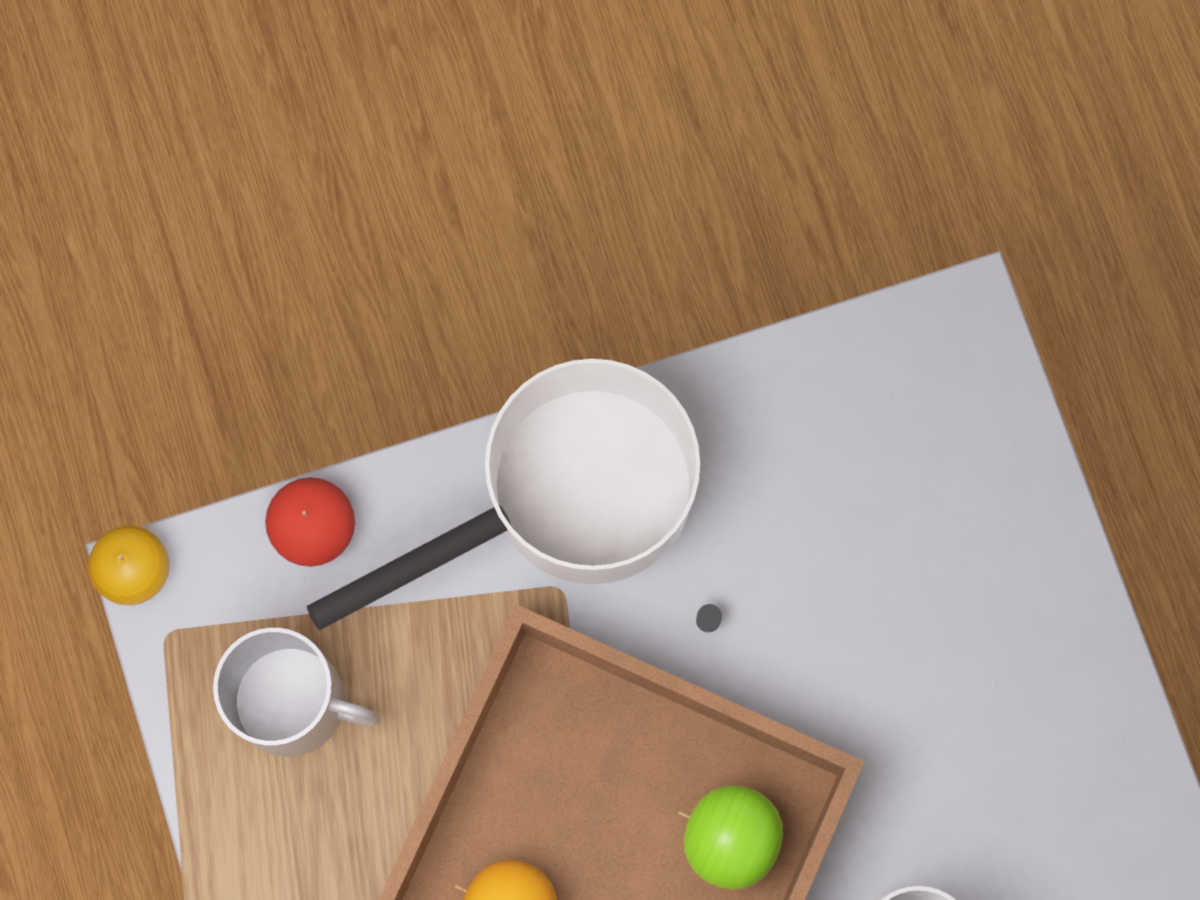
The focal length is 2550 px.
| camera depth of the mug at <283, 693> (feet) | 6.8 |
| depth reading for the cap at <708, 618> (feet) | 6.8 |
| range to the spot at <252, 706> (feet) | 6.8 |
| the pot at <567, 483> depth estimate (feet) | 6.9 |
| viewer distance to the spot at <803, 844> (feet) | 6.7 |
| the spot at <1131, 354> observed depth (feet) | 9.6 |
